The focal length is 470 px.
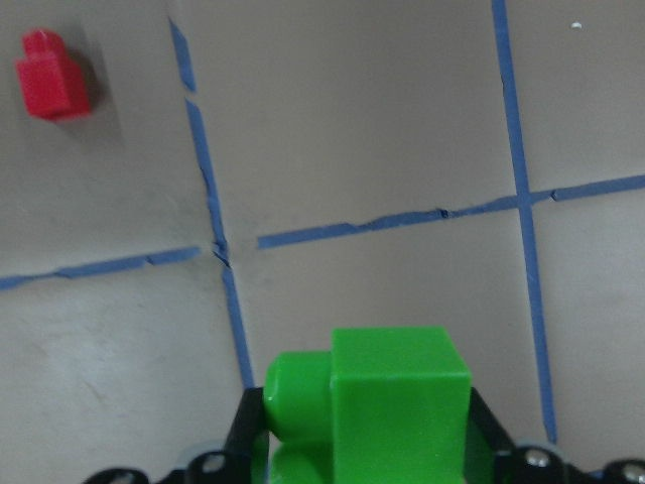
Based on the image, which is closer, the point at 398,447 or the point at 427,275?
the point at 398,447

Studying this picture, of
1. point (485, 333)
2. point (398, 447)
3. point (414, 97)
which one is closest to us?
point (398, 447)

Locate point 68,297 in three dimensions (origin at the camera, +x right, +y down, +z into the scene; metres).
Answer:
(-0.206, 0.045, 0.375)

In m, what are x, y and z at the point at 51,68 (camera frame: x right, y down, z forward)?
(-0.188, -0.120, 0.321)

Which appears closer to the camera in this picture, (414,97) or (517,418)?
(414,97)

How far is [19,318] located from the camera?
378 millimetres

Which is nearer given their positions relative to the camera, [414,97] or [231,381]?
[414,97]

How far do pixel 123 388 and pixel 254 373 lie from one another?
0.109 m

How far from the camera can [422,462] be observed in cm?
13.2

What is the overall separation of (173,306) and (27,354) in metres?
0.129

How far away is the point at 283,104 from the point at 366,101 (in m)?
0.062

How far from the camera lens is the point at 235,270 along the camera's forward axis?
0.372 m

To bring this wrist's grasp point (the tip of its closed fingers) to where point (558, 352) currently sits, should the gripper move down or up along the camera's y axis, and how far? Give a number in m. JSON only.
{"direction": "down", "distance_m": 0.032}

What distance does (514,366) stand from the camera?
1.249 feet

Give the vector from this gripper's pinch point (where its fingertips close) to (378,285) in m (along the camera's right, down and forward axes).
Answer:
(0.031, -0.023, 0.212)

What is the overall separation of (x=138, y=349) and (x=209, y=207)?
13.1 cm

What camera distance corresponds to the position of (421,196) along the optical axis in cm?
36.3

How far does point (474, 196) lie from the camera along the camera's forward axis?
0.363 meters

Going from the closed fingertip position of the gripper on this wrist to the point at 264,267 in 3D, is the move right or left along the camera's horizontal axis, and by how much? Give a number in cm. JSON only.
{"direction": "left", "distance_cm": 5.9}

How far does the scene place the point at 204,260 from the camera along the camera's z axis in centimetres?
37.1

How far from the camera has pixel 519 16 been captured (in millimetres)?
347

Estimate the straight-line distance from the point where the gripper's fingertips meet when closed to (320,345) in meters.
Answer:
0.221

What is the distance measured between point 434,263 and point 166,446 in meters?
0.268

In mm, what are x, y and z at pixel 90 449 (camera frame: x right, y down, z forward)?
(-197, 174, 392)

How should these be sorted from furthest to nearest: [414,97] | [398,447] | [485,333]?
[485,333], [414,97], [398,447]

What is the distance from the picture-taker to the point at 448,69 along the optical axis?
35.1 centimetres

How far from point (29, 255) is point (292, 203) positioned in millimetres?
213
